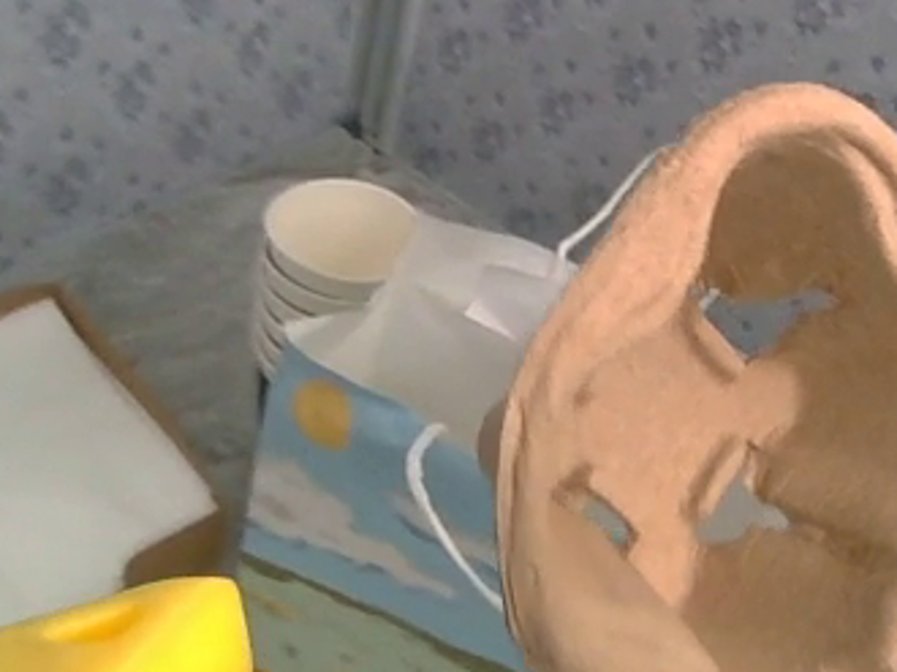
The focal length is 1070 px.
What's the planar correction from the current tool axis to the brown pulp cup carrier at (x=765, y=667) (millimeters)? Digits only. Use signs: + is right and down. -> [+31, +80]
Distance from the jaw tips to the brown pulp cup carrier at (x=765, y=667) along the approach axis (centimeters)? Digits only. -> 7
